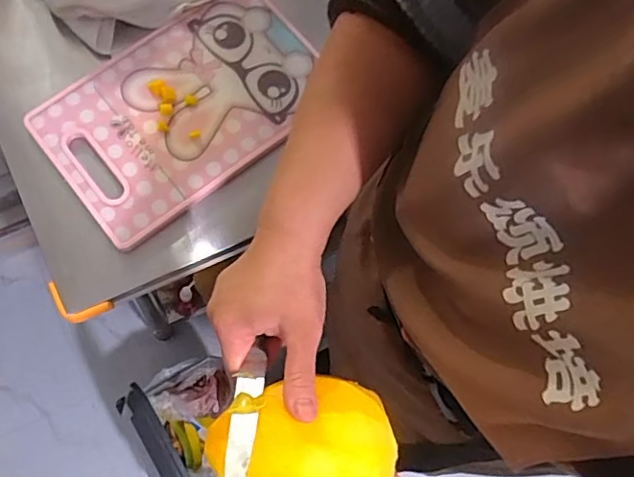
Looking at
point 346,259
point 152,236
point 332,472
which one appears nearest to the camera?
point 332,472

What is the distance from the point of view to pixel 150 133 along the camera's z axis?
0.664 metres

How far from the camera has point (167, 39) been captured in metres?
0.702

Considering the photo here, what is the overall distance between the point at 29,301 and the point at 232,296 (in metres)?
1.087

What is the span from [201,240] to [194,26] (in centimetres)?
28.8

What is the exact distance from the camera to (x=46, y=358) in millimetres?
1232

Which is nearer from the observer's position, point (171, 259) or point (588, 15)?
point (588, 15)

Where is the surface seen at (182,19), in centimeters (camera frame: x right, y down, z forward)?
(-18.1, -28.4, 71.8)

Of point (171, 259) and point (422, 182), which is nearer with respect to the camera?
point (422, 182)

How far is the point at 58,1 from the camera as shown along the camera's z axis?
26.63 inches

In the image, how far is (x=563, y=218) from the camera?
30.1 centimetres

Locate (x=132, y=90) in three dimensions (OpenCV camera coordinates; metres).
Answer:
(-0.237, -0.188, 0.678)

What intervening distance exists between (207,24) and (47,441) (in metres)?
1.004

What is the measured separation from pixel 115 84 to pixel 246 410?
0.491 meters

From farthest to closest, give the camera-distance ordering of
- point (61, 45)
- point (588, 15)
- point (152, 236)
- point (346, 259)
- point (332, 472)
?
point (61, 45), point (152, 236), point (346, 259), point (332, 472), point (588, 15)

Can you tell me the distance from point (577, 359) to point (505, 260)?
0.220ft

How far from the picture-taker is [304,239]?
15.29 inches

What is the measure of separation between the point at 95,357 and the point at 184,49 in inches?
33.90

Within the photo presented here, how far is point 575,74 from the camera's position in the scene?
10.83 inches

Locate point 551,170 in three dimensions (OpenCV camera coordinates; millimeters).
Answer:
(104, -30, 288)

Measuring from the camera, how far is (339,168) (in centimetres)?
40.8

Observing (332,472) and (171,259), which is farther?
(171,259)

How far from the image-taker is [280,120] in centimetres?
70.3
